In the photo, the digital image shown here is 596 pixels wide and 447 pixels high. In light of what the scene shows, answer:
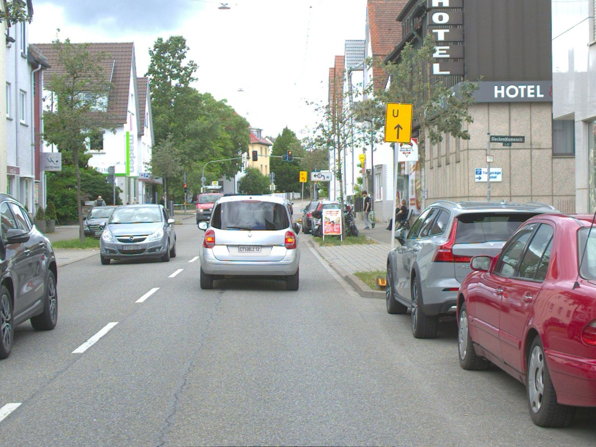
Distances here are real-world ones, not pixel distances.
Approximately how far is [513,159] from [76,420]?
3091 centimetres

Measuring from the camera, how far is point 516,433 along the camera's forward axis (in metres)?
8.61

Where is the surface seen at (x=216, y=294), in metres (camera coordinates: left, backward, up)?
(1.34, -20.89, -1.15)

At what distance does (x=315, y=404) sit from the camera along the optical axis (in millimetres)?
9710

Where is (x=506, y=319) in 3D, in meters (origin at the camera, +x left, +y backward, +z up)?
(-1.59, -9.78, -0.73)

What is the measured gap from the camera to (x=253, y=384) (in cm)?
1070

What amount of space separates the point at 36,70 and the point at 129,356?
41.6m

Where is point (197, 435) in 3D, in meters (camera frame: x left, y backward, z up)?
(0.65, -8.29, -1.37)

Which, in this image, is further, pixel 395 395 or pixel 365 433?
pixel 395 395

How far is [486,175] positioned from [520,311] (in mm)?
29680

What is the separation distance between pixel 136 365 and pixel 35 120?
42358 mm

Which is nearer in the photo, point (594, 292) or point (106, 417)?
point (594, 292)

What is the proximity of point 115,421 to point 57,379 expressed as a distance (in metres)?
2.28

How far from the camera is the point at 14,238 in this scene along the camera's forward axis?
13222 mm

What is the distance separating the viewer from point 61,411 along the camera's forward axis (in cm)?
936

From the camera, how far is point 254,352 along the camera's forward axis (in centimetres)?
1295

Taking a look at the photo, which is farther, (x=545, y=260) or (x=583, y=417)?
(x=545, y=260)

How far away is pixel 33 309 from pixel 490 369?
4952 millimetres

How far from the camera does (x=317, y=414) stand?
9.20 metres

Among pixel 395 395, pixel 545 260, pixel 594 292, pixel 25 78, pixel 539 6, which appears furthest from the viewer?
pixel 25 78

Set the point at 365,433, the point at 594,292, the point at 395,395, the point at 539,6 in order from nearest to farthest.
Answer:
the point at 594,292 → the point at 365,433 → the point at 395,395 → the point at 539,6

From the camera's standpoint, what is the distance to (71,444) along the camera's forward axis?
7942mm

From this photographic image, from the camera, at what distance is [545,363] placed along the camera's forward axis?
8.37 meters
